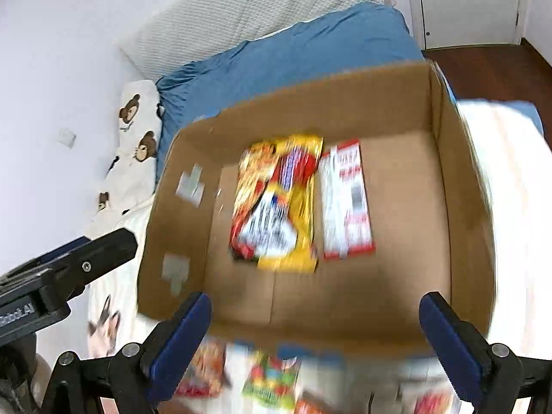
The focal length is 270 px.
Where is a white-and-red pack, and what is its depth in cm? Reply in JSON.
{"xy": [346, 198], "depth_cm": 29.3}
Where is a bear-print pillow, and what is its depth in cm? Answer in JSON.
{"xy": [132, 134], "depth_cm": 102.7}
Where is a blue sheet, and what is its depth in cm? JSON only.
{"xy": [295, 49], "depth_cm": 100.3}
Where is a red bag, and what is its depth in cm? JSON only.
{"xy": [201, 370], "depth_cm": 29.5}
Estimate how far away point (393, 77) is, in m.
0.22
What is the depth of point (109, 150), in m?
1.03
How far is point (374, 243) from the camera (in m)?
0.27
